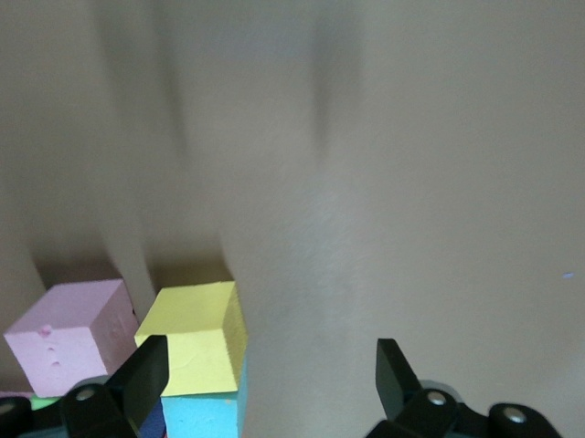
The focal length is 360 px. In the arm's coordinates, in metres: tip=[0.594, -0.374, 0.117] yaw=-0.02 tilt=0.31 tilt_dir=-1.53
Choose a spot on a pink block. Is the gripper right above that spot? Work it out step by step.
Pink block: pixel (74, 337)
Going straight down, the gripper lands at: (277, 240)
Offset right in the image ≈ -0.140 m
Offset up in the image ≈ -0.042 m
Image right, in the arm's axes = (cos(yaw), sin(yaw)) = (cos(-0.02), sin(-0.02)) = (1.000, -0.020)
Image up, in the arm's axes = (-sin(yaw), cos(yaw)) = (0.020, 1.000)
Move = offset right · image right + offset up · image up = -0.140 · (1.000, -0.020) + (-0.042) · (0.020, 1.000) = (-0.141, -0.039) m
Target = tip + move = (0.594, -0.374) + (-0.141, -0.039) = (0.453, -0.413) m
Length of the move = √((-0.141)² + (-0.039)²) = 0.146 m
Lined up (within 0.02 m)? 0.146 ≥ 0.02, so no
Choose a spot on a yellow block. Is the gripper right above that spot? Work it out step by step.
Yellow block: pixel (199, 318)
Going straight down, the gripper lands at: (277, 240)
Offset right in the image ≈ -0.056 m
Offset up in the image ≈ -0.039 m
Image right, in the arm's axes = (cos(yaw), sin(yaw)) = (cos(-0.02), sin(-0.02)) = (1.000, -0.020)
Image up, in the arm's axes = (-sin(yaw), cos(yaw)) = (0.020, 1.000)
Move = offset right · image right + offset up · image up = -0.056 · (1.000, -0.020) + (-0.039) · (0.020, 1.000) = (-0.057, -0.038) m
Target = tip + move = (0.594, -0.374) + (-0.057, -0.038) = (0.537, -0.412) m
Length of the move = √((-0.057)² + (-0.038)²) = 0.069 m
Lined up (within 0.02 m)? 0.069 ≥ 0.02, so no
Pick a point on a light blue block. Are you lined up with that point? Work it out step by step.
Light blue block: pixel (206, 415)
Going straight down, the gripper lands at: (277, 240)
Offset right in the image ≈ -0.060 m
Offset up in the image ≈ -0.121 m
Image right, in the arm's axes = (cos(yaw), sin(yaw)) = (cos(-0.02), sin(-0.02)) = (1.000, -0.020)
Image up, in the arm's axes = (-sin(yaw), cos(yaw)) = (0.020, 1.000)
Move = offset right · image right + offset up · image up = -0.060 · (1.000, -0.020) + (-0.121) · (0.020, 1.000) = (-0.062, -0.120) m
Target = tip + move = (0.594, -0.374) + (-0.062, -0.120) = (0.532, -0.494) m
Length of the move = √((-0.062)² + (-0.120)²) = 0.135 m
Lined up (within 0.02 m)? 0.135 ≥ 0.02, so no
